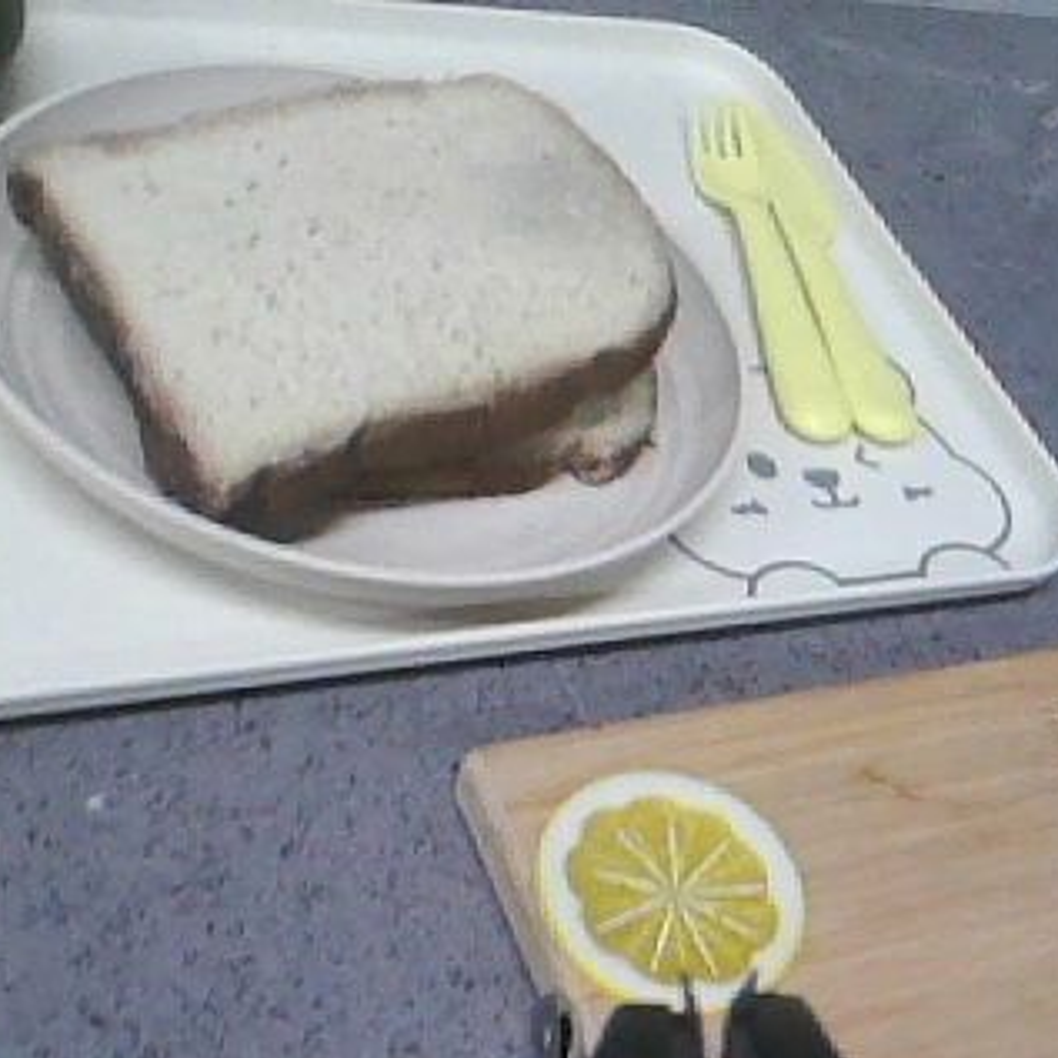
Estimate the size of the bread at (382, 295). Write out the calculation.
Physical span ~ 13.7 cm
Opposite edges: (99, 343), (665, 248)
Apparent span = sqrt((665 - 99)**2 + (343 - 248)**2) = 574 px
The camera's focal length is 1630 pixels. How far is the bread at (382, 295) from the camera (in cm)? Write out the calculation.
Distance = focal length * physical span / apparent span = 1630 * 13.7 / 574 = 38.9 cm
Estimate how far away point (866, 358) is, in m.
0.503
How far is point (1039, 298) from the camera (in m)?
0.574
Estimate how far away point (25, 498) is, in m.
0.373
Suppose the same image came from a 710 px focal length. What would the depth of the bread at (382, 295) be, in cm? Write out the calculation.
Distance = focal length * physical span / apparent span = 710 * 13.7 / 574 = 16.9 cm
